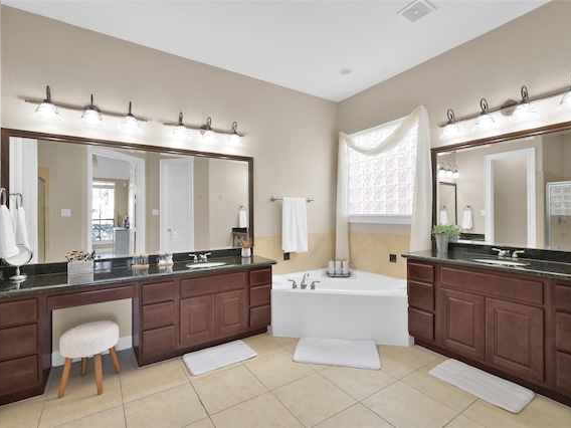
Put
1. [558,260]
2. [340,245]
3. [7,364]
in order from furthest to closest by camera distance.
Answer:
[340,245] → [558,260] → [7,364]

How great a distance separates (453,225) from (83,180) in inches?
140

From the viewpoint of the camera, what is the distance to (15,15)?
2428 millimetres

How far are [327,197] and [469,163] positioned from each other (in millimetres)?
1826

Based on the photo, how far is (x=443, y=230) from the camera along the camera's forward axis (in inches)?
116

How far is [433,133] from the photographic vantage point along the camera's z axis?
10.5 ft

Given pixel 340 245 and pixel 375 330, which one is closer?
pixel 375 330

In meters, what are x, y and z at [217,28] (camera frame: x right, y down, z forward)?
(-0.61, -1.67, 2.69)

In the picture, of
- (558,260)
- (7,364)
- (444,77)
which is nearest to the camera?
(7,364)

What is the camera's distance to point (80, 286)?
87.4 inches

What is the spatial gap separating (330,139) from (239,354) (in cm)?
303

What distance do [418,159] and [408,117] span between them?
1.69 ft

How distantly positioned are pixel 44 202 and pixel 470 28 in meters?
4.03

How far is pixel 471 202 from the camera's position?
9.61ft

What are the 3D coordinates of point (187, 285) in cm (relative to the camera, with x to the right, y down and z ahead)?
(-87, 64, 267)

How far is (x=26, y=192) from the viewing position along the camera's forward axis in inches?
96.5

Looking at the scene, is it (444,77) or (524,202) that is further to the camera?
(444,77)

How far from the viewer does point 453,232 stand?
292 centimetres

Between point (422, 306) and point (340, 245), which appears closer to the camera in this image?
point (422, 306)

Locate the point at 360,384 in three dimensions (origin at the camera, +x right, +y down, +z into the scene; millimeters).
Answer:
(567, 1284, 2232)

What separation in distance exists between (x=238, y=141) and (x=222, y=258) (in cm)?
136

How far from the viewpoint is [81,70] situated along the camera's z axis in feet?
8.82

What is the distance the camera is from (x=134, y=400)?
6.88ft
